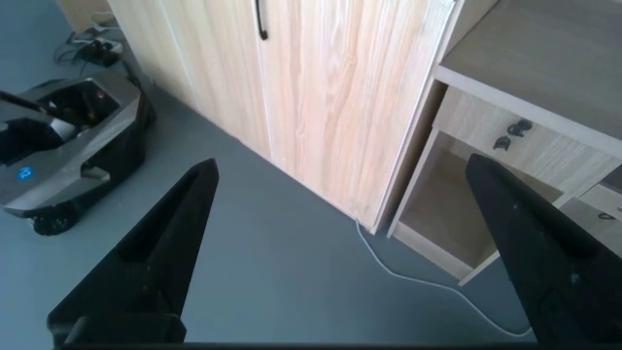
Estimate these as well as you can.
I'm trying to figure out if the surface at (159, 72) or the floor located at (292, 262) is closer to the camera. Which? floor located at (292, 262)
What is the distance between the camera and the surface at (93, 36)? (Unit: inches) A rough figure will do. 62
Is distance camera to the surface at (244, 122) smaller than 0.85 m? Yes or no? no
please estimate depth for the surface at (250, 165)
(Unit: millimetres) 1272
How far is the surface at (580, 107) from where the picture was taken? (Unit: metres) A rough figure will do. 0.52
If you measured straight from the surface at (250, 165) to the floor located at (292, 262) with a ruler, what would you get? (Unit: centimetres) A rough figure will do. 43
